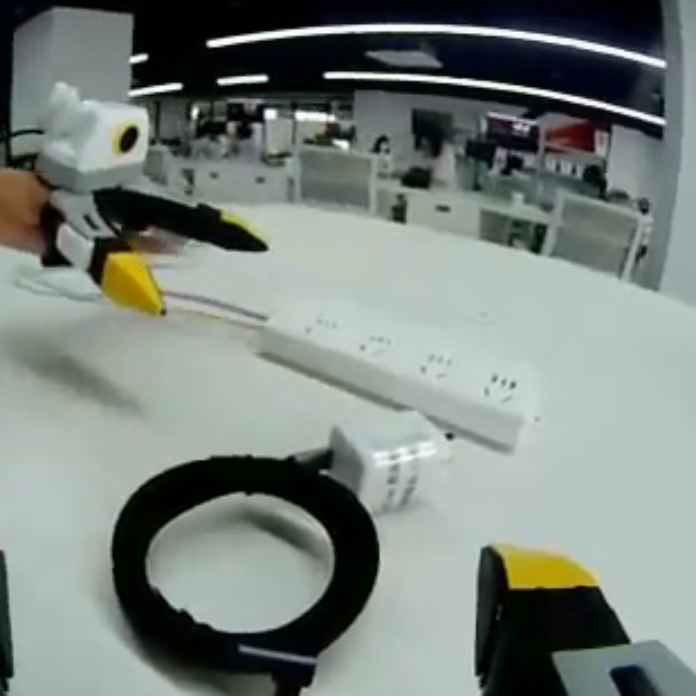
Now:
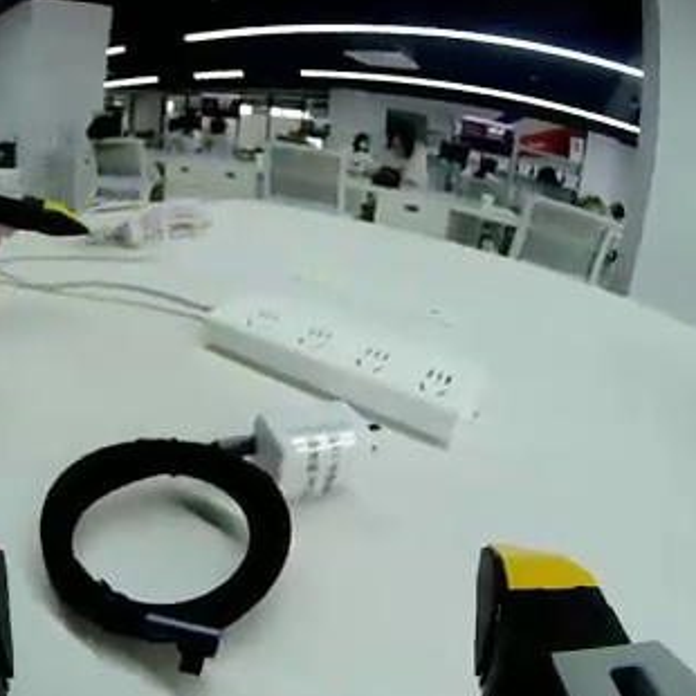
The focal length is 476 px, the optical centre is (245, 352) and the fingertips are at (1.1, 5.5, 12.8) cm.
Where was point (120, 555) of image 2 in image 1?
[197, 580]
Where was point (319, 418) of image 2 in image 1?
[396, 429]
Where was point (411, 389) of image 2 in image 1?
[477, 395]
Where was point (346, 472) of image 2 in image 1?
[425, 484]
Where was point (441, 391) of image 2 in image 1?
[506, 397]
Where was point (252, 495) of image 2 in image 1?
[333, 511]
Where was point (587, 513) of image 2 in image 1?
[645, 514]
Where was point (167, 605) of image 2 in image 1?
[255, 633]
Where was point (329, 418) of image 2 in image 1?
[405, 429]
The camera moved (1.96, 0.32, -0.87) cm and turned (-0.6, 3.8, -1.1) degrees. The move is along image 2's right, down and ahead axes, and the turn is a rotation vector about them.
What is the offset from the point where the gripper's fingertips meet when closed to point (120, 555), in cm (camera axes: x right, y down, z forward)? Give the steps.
Match in image 1: (197, 580)
Lens distortion: too large to triangulate
Estimated depth ≈ 18.3 cm
Right of the camera ≈ -5.3 cm
Down from the camera ≈ 8.6 cm
Offset = (right, down, depth) - fingertips = (-5.3, 8.6, 18.3) - (1.1, 5.5, 12.8) = (-6.4, 3.1, 5.5) cm
Between the fingers? no
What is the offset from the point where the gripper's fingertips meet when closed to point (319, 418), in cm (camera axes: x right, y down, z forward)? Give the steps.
Match in image 1: (396, 429)
Lens distortion: too large to triangulate
Estimated depth ≈ 22.1 cm
Right of the camera = (x - centre x) * depth / focal length = (319 - 245) * 22.1 / 476 = 3.4 cm
Down from the camera = (y - centre y) * depth / focal length = (418 - 352) * 22.1 / 476 = 3.1 cm
Offset = (right, down, depth) - fingertips = (3.4, 3.1, 22.1) - (1.1, 5.5, 12.8) = (2.3, -2.4, 9.3) cm
Between the fingers? no
